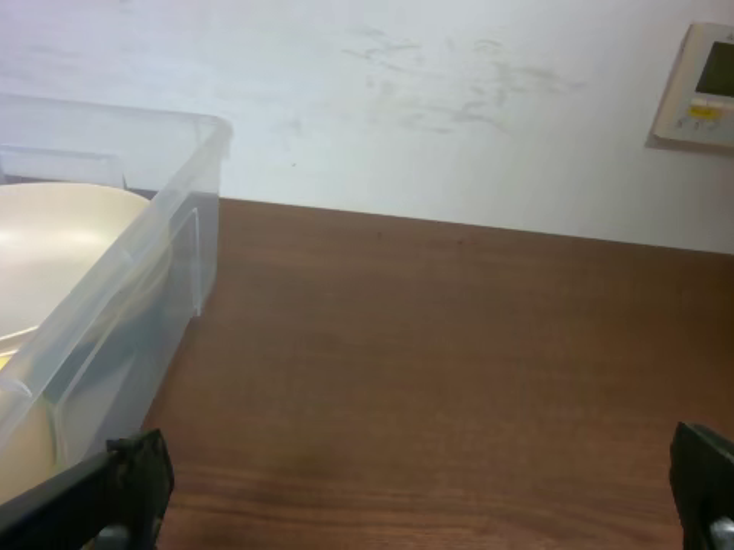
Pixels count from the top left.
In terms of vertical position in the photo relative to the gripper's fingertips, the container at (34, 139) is further up.
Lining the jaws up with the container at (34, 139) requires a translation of 11.8 in left and 0.2 in up.
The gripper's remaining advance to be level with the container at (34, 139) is 12.8 in.
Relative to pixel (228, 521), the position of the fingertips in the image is higher.
